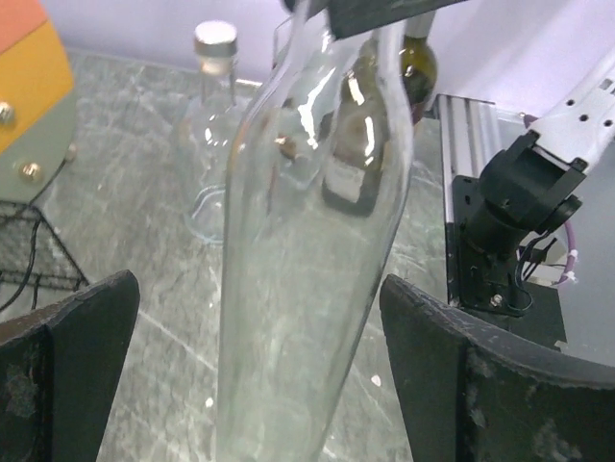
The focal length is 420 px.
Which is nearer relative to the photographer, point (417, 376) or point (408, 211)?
point (417, 376)

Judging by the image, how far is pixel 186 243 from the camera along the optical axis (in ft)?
1.54

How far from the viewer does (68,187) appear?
49.4 cm

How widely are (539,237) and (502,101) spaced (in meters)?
0.35

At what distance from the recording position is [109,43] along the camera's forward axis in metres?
0.70

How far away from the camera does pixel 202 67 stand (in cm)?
32.3

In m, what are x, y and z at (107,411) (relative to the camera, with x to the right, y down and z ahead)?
(-0.060, 0.054, 0.118)

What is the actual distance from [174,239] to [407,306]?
39.2 centimetres

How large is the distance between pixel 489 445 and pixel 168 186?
0.49 metres

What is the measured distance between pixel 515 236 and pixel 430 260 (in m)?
0.09

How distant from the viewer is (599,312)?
1.591ft

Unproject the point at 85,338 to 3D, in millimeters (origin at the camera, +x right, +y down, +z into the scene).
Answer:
(-57, 27, 101)

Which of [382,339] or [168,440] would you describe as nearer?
[168,440]

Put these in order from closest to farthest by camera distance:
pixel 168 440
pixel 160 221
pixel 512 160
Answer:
pixel 168 440, pixel 512 160, pixel 160 221

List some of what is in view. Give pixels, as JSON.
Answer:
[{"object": "wine bottle", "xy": [311, 242]}]

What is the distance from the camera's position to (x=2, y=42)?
35.7cm

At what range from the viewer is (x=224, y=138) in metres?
0.38

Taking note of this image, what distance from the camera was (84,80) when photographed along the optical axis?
24.41 inches
